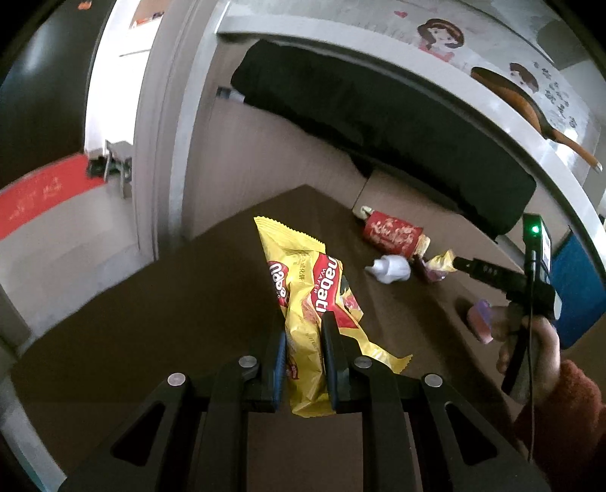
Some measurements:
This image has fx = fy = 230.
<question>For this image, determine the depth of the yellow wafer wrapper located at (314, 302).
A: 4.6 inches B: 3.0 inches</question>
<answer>A</answer>
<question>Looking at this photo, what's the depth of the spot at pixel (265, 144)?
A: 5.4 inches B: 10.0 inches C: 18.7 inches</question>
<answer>C</answer>
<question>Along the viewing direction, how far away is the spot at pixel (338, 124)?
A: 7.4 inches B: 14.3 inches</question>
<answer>B</answer>
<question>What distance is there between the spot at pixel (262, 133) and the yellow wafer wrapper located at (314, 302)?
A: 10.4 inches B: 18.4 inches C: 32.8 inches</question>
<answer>B</answer>
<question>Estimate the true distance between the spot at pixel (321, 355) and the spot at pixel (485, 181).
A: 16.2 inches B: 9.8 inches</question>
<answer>A</answer>
